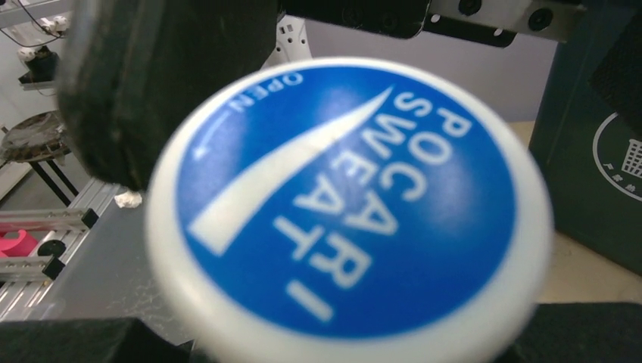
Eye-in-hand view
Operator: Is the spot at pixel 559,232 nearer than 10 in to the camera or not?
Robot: No
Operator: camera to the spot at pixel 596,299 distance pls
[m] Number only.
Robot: 0.408
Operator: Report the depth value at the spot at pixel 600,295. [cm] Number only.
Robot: 41.0
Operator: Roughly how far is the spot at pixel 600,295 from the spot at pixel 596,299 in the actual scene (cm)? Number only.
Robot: 0.8
